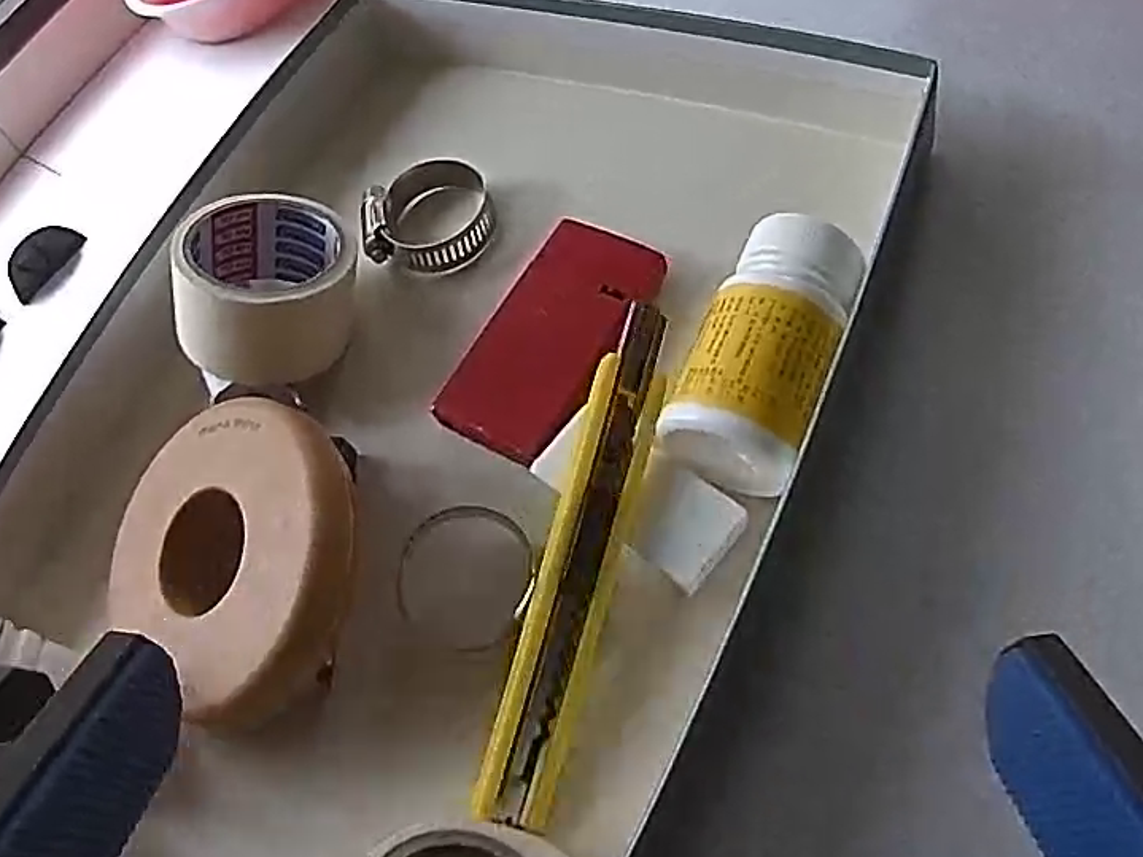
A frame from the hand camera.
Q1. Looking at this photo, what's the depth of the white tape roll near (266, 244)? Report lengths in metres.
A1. about 0.277 m

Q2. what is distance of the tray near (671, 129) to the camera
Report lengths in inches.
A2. about 11.7 in

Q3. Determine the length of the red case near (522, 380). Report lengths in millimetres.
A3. about 68 mm

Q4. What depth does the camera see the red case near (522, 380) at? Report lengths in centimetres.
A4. about 24.6 cm

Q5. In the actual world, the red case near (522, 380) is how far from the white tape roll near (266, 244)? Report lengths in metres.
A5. about 0.093 m

